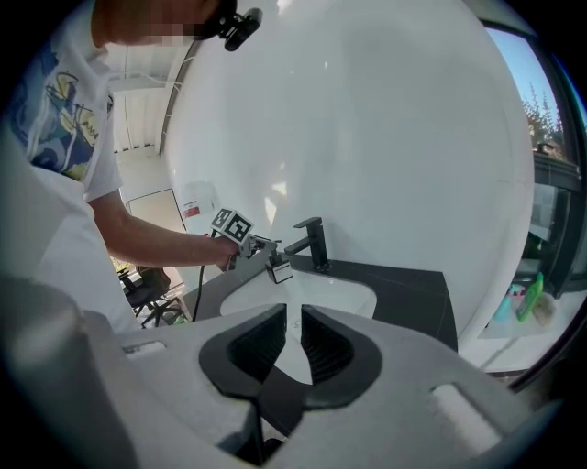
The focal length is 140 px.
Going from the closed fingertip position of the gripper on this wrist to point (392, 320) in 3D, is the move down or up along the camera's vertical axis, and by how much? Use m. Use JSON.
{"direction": "down", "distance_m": 0.128}

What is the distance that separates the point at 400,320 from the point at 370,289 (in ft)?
0.396

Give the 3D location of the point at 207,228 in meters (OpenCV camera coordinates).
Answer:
(-0.658, -0.047, 0.948)

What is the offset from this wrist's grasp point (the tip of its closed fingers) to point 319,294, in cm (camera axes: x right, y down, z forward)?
(9.0, 14.8, 33.6)

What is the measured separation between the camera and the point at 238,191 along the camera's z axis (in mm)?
748

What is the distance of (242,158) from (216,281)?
0.604 meters

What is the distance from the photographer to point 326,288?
1.424ft

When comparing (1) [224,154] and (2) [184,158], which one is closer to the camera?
(1) [224,154]

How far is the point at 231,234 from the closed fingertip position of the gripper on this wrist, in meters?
0.258

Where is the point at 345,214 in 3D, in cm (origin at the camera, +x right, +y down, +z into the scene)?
(16.5, -6.6, 43.9)

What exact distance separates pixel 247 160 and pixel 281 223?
36.0 cm

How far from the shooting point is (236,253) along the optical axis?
0.344 metres

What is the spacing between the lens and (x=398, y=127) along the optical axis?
25.4 centimetres

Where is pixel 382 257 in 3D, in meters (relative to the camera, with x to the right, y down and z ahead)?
(0.285, 0.075, 0.405)

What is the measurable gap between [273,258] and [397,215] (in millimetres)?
392

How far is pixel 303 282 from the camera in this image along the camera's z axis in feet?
1.615

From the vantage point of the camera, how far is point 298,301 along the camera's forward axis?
17.82 inches

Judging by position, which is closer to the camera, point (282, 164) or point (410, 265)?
point (410, 265)

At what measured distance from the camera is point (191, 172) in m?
1.141

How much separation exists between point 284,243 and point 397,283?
489mm

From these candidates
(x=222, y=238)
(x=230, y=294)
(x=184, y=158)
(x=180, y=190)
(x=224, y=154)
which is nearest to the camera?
(x=222, y=238)

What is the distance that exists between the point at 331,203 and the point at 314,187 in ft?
0.281

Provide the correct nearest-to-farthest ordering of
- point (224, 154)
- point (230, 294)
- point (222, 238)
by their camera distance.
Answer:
point (222, 238)
point (230, 294)
point (224, 154)

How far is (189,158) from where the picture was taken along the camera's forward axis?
1.078 metres

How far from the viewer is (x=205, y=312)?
36.3cm

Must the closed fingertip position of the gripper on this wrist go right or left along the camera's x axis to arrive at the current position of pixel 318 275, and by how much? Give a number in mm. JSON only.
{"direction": "right", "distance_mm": 88}
